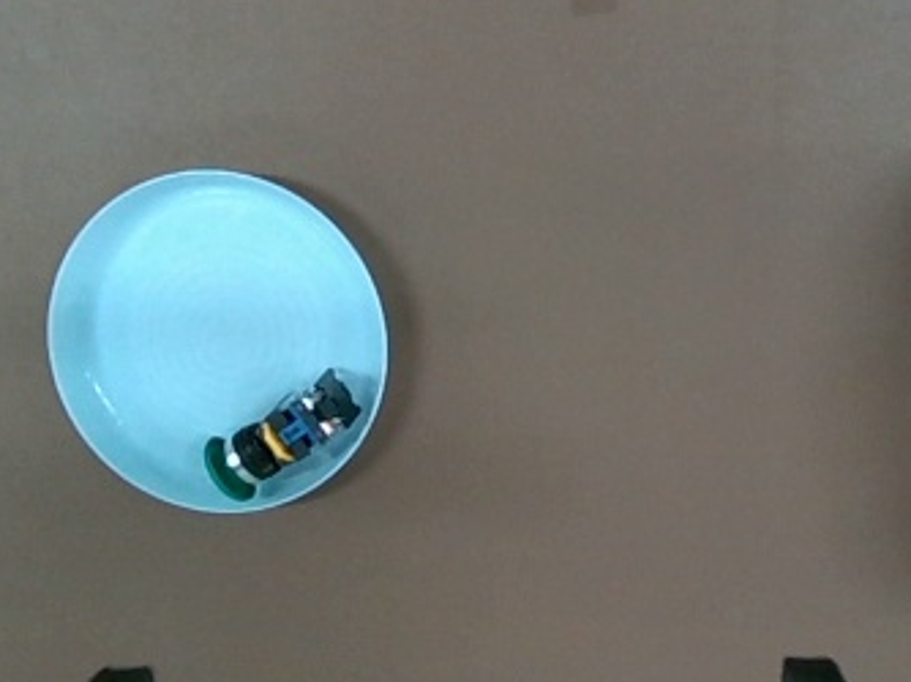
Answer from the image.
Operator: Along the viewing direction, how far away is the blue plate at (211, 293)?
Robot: approx. 22.4 in
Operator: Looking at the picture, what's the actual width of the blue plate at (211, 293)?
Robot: approx. 7.2 in
